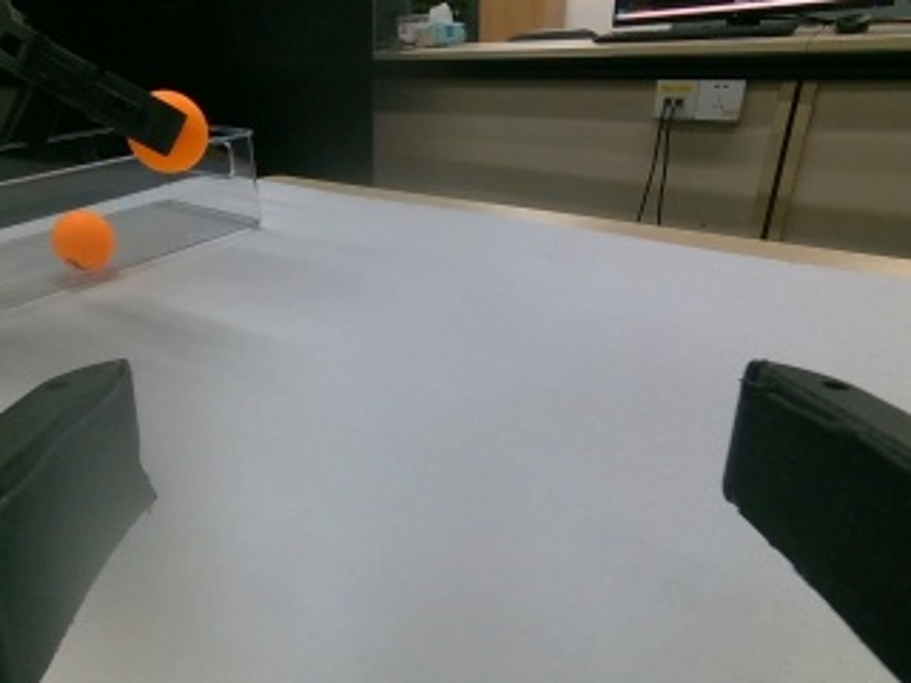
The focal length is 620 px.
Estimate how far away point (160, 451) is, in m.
0.247
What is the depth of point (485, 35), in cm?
191.0
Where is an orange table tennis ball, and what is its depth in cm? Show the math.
Position in the image: (83, 234)
Endpoints: (54, 224), (113, 253)
Span in pixels = √((113 − 54)² + (253 − 224)²) = 66 px
Actual span ≈ 4.0 cm
Depth = focal length × actual span / span in pixels = 620 × 4.0 / 66 = 37.6 cm
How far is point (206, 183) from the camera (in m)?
0.457
